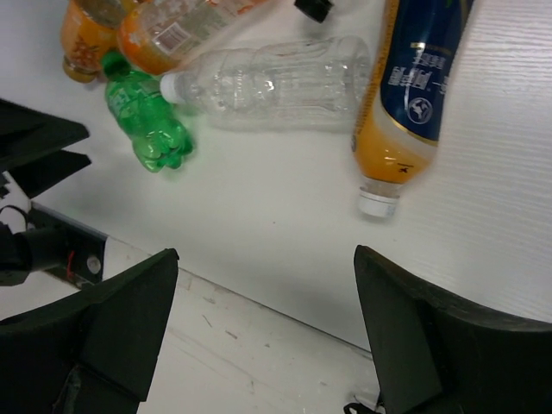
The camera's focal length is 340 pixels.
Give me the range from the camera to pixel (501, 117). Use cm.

The camera is 25.3 centimeters from pixel (501, 117).

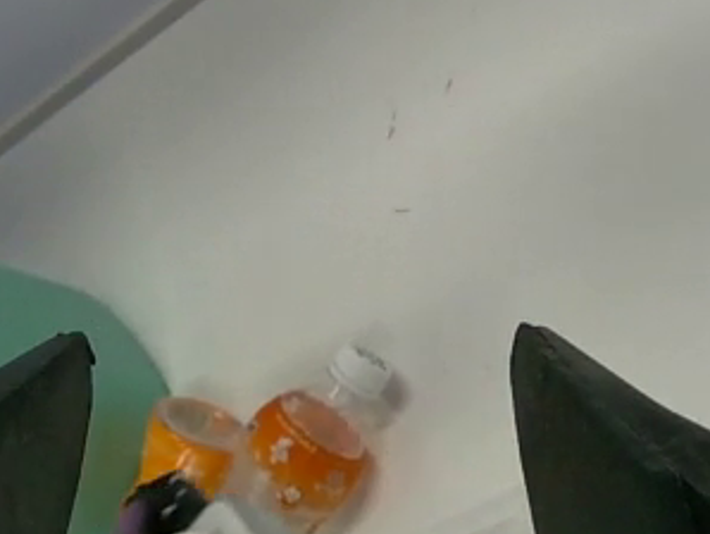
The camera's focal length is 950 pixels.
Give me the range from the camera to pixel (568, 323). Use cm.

The camera is 45.7 centimeters from pixel (568, 323).

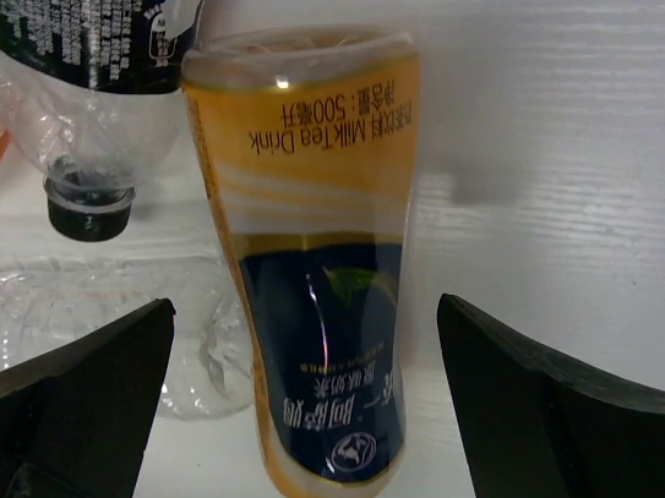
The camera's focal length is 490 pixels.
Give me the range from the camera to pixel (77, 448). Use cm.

The camera is 9.0 centimeters from pixel (77, 448).

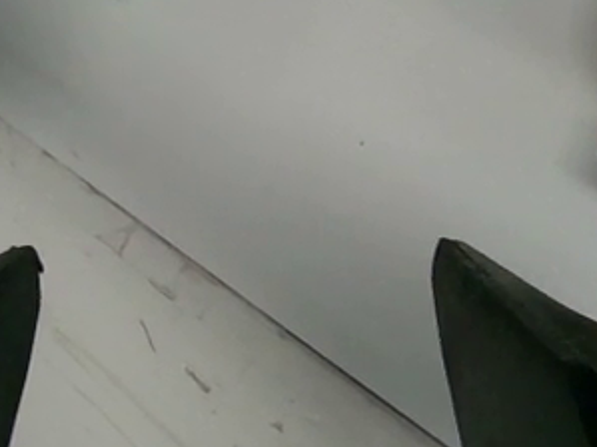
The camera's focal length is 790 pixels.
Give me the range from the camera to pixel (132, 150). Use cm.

The camera is 40.6 centimeters from pixel (132, 150).

